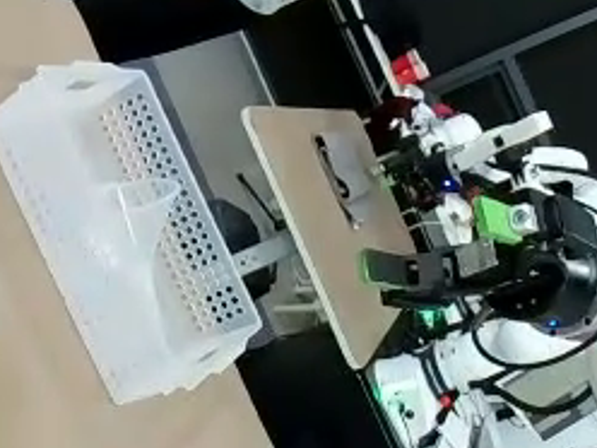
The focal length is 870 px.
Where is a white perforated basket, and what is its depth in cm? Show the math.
Pixel: (97, 230)
Edge pixels: (49, 67), (197, 384)
Span in the image = √((197 − 49)² + (384 − 67)²) = 350 px
Actual span ≈ 29.0 cm
Distance from the camera = focal length × actual span / span in the image = 870 × 29.0 / 350 = 72.1 cm
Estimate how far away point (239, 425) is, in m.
0.903
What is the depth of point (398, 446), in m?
1.833
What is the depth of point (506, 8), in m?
4.481
